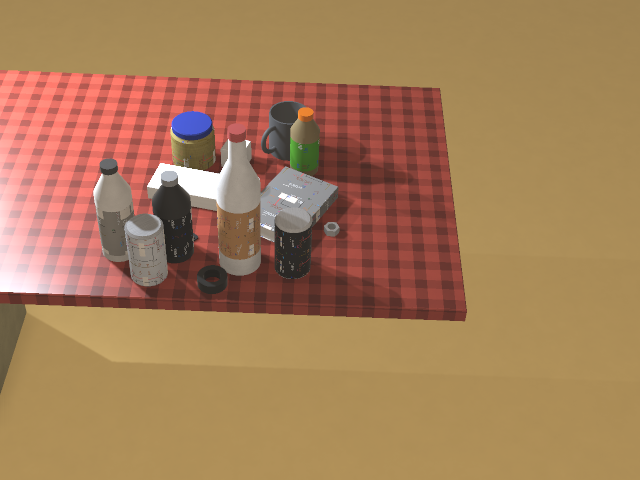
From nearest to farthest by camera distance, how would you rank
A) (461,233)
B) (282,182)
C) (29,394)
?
(282,182) → (29,394) → (461,233)

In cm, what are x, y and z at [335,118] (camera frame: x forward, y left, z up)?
(215.4, -3.4, 26.4)

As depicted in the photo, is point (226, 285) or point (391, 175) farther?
point (391, 175)

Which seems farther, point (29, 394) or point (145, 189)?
point (29, 394)

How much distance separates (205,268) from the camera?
177.7cm

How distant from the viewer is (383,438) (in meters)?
2.541

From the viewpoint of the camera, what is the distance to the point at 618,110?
364.3cm

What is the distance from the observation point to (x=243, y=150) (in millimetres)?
1634

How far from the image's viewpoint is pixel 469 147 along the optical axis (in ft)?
11.313

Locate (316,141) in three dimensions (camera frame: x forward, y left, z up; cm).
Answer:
(195.5, 0.7, 19.4)

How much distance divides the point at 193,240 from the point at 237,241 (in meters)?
0.123

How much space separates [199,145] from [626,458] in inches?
54.45

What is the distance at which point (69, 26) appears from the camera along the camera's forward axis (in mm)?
3930

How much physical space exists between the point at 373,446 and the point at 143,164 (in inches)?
38.64

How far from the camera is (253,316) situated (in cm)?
283.3

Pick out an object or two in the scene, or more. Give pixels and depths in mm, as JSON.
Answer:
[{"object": "jar", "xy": [193, 140], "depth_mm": 1947}, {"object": "bottle", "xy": [305, 143], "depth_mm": 1945}]

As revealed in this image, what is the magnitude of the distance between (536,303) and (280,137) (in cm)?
122.1

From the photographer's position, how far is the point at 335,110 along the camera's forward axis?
217.6cm
